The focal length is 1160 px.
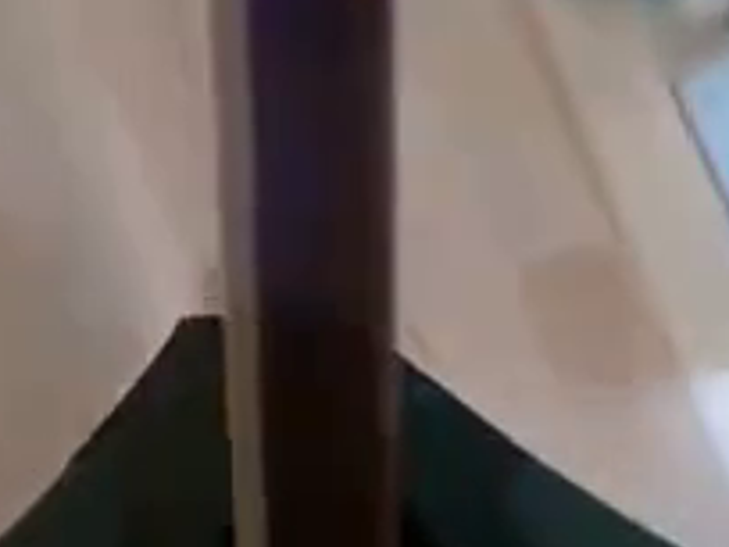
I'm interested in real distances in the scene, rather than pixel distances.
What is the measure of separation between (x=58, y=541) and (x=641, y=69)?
0.31 metres

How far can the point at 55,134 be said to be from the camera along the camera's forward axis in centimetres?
22.8

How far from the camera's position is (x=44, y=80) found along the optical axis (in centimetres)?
22.9

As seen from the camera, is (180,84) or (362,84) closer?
(362,84)

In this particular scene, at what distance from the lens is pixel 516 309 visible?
292 millimetres

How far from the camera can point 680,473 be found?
31.2 centimetres

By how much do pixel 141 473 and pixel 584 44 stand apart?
0.29 m

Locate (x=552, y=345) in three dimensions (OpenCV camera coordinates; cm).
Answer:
(4.4, 1.7, 29.6)

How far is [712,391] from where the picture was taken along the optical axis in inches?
12.89

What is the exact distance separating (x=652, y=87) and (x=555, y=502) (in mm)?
294

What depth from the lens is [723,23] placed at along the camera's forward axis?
38.0 cm

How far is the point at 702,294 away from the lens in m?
0.34

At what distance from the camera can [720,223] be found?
0.35 meters

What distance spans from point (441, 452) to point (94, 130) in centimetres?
17.2

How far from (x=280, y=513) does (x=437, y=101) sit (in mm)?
241

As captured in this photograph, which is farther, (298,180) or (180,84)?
(180,84)

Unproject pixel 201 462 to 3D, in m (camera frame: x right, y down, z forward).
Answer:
(-0.010, 0.012, 0.074)

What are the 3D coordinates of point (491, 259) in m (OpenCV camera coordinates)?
(0.029, -0.004, 0.292)

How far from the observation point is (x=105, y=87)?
0.781ft
